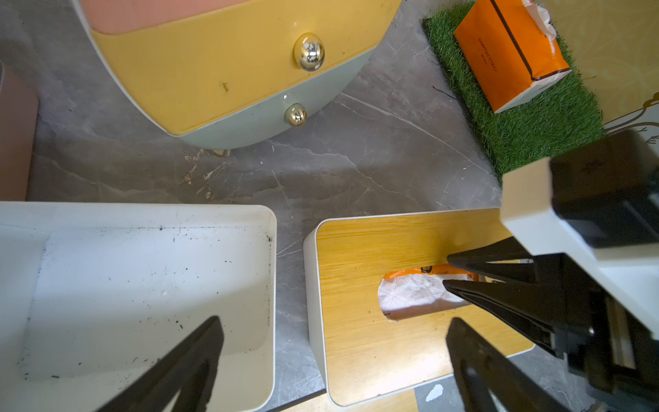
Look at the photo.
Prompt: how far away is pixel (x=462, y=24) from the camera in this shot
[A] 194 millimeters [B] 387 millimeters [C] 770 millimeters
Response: B

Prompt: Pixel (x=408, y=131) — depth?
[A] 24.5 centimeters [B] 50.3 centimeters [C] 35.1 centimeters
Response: C

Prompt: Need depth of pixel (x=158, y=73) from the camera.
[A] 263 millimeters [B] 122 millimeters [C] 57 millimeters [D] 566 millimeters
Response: B

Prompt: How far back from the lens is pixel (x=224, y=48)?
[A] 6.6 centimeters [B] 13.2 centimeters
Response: B

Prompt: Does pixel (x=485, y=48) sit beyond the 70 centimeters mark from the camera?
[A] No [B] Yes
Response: A

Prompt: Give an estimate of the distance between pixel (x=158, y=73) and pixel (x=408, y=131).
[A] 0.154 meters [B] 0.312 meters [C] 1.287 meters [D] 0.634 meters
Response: B

